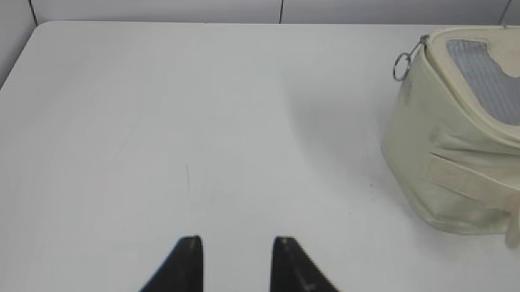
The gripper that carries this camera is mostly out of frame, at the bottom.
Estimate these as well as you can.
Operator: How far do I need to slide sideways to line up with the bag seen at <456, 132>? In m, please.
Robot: right: 0.182 metres
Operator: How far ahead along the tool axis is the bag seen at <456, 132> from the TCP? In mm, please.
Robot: 250 millimetres
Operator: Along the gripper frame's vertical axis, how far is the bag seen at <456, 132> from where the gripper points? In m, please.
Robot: down: 0.047 metres
